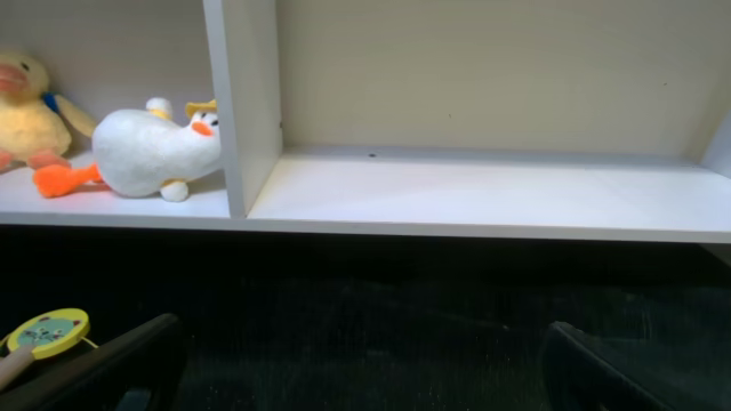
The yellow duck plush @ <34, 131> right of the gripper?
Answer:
No
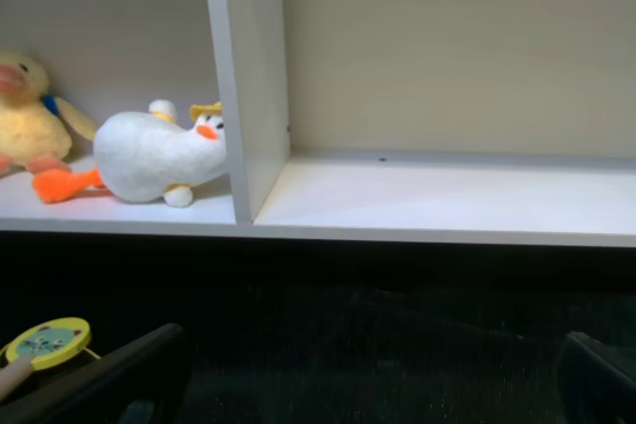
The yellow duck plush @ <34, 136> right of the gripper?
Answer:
No
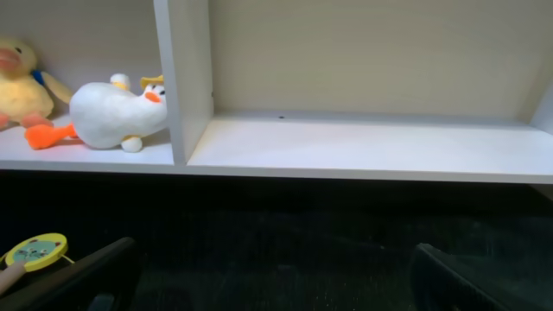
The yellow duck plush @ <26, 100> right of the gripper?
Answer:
No
